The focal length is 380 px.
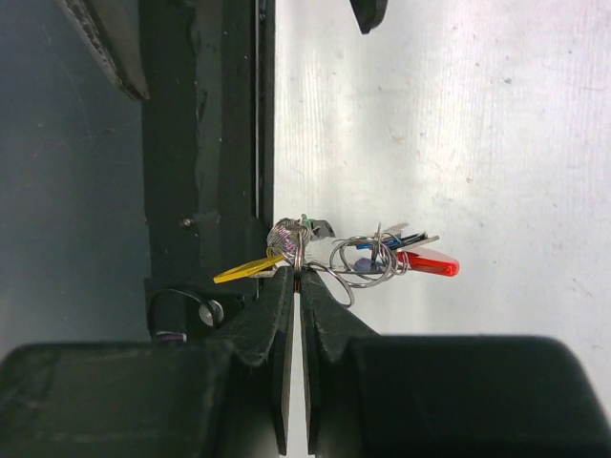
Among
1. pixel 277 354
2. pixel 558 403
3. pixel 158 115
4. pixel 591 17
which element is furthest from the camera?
pixel 158 115

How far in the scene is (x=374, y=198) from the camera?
37.6cm

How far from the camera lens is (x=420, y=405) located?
3.0 cm

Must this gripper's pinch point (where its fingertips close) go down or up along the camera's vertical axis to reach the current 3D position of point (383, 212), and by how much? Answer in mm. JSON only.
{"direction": "up", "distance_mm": 34}

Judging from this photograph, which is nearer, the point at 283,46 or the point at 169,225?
the point at 283,46

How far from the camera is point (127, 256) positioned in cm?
45.5

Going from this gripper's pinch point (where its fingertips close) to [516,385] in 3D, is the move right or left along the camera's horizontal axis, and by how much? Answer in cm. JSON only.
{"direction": "right", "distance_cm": 2.1}

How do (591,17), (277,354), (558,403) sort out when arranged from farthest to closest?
(591,17)
(277,354)
(558,403)

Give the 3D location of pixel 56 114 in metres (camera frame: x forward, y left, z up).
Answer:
(0.456, 0.303, 0.140)

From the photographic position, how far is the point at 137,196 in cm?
44.1

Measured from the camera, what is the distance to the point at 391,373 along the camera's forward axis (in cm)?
3.2

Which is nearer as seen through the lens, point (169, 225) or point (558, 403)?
point (558, 403)

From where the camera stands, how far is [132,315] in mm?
463

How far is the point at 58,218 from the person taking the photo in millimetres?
473

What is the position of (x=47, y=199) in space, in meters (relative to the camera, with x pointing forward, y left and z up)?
(0.474, 0.327, 0.035)

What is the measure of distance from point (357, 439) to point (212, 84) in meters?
0.42

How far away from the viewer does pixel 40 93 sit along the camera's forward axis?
1.504ft

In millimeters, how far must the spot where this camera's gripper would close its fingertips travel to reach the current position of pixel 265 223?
264

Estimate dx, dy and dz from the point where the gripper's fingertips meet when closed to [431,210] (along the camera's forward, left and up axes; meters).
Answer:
(0.215, -0.127, 0.036)

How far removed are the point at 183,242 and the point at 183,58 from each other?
204 mm

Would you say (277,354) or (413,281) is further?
(413,281)

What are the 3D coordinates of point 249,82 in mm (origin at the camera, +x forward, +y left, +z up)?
(394, 57, 153)

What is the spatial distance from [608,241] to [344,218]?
23.8 centimetres

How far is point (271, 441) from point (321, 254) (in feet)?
1.03

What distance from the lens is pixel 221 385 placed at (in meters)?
0.04

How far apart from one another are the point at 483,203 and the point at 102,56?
341mm

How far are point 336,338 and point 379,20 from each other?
85 millimetres
